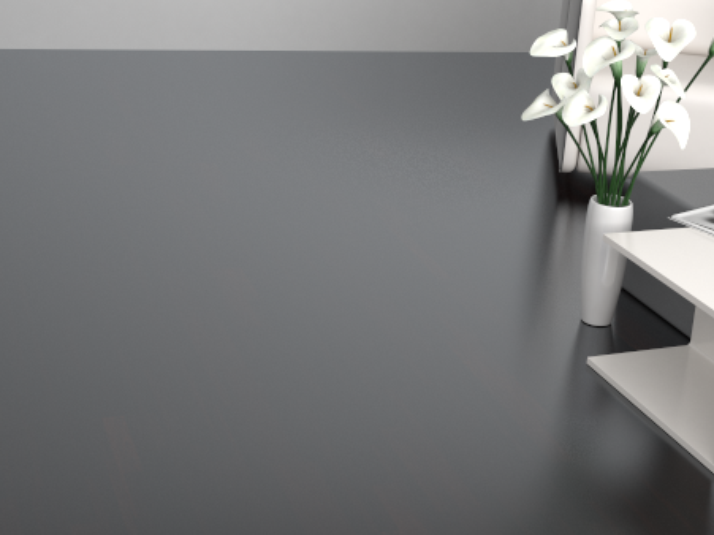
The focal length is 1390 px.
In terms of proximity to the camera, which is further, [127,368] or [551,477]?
[127,368]

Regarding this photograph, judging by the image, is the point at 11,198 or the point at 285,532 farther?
the point at 11,198

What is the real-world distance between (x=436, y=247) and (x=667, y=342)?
0.76 m

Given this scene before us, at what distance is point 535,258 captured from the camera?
12.5ft

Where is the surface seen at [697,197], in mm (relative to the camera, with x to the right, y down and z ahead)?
(839, -168, 3400)

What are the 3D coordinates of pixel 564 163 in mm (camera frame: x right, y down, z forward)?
(651, -321, 4358)

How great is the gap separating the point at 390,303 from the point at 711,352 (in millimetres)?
782

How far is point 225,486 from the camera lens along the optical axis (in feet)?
8.65

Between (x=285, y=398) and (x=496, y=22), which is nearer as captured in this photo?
(x=285, y=398)

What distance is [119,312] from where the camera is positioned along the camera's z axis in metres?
3.31

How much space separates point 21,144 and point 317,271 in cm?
129

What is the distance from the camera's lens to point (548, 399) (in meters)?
3.04

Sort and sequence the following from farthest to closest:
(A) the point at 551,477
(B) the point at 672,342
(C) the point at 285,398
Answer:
(B) the point at 672,342 → (C) the point at 285,398 → (A) the point at 551,477

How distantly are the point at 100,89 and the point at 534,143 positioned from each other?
1.57m

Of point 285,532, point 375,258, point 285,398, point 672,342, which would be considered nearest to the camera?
point 285,532

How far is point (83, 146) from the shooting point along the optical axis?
14.6 feet

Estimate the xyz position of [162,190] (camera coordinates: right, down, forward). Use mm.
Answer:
(-559, -226, 4112)

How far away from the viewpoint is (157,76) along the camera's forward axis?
17.5ft

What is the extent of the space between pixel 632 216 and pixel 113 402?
1274mm

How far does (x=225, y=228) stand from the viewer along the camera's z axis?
386 cm

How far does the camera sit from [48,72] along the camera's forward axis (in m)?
5.26

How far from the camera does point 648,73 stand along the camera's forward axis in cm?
433

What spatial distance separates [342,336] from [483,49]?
3.19m
